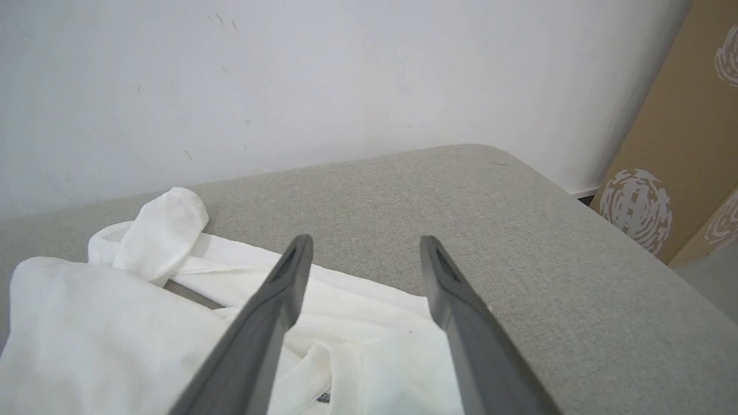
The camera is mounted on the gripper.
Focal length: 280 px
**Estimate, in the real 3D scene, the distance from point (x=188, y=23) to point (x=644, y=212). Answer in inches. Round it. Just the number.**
40

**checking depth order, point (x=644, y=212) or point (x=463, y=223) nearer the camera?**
point (x=463, y=223)

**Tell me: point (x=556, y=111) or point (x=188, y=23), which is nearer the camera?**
point (x=188, y=23)

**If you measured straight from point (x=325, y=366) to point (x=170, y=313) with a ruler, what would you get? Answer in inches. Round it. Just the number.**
5

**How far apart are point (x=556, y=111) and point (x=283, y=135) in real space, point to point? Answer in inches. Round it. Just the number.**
25

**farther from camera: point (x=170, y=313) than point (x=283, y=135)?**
no

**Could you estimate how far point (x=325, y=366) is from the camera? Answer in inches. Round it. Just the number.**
7

